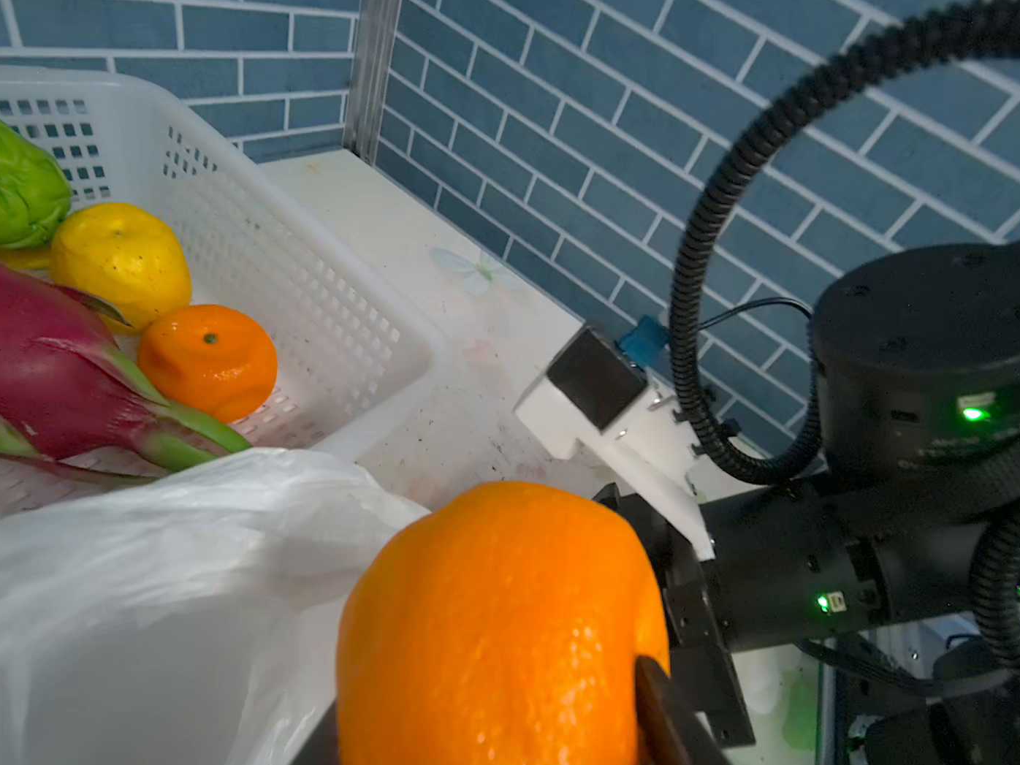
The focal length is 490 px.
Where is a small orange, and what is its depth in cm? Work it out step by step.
Pixel: (208, 359)
Edges: (189, 405), (230, 309)
Apparent span = sqrt((230 - 189)**2 + (405 - 309)**2) = 104 px
Real span ~ 6.2 cm
Depth = focal length * real span / apparent span = 490 * 6.2 / 104 = 29.2 cm
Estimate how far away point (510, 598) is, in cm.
7.4
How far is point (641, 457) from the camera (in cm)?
16.7
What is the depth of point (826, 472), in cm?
17.2
